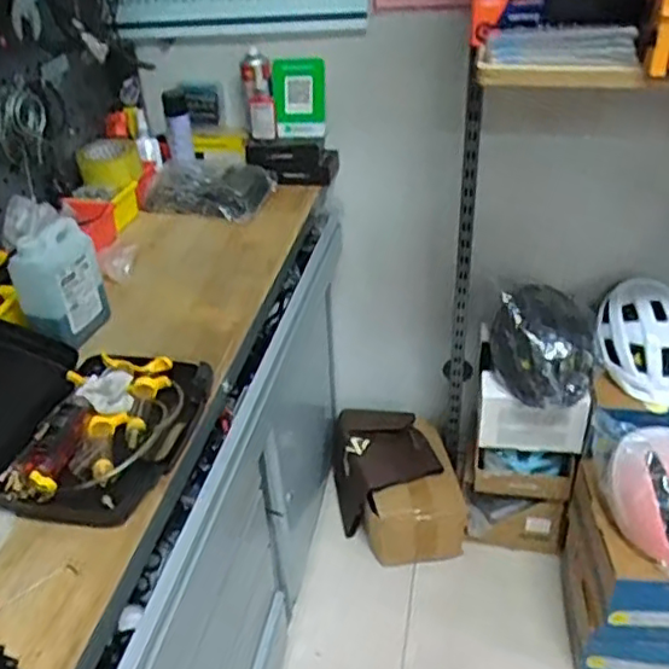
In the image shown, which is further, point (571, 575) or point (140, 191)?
point (571, 575)

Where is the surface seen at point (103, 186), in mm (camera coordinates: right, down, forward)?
(-430, -275, 1318)

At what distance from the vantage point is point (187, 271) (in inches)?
51.44

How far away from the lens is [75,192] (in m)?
1.31

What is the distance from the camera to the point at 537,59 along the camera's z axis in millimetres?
1009

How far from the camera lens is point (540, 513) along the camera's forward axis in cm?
169.5

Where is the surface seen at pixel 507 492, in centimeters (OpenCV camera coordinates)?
(41.1, 37.4, 168.2)

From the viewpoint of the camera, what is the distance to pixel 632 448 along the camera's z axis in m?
1.32

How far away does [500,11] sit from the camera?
1.09 metres

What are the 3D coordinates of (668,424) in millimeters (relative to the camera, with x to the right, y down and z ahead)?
(660, 178, 1401)

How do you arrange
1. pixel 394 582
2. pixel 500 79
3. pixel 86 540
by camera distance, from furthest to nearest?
pixel 394 582, pixel 500 79, pixel 86 540

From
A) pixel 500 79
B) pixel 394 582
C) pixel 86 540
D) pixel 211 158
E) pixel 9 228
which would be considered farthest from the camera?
pixel 394 582

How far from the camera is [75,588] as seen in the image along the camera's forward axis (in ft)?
2.38

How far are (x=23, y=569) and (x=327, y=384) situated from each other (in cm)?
118.9

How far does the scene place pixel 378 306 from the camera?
69.90 inches

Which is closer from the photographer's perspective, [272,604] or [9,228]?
[9,228]

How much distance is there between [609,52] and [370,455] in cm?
107.4

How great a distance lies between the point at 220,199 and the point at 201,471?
55.8 cm

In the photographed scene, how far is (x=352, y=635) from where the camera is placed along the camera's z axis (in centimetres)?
157.9

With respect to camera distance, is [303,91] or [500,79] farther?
[303,91]

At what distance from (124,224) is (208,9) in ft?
1.51

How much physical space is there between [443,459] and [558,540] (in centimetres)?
33.9

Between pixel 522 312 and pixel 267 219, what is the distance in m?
0.57
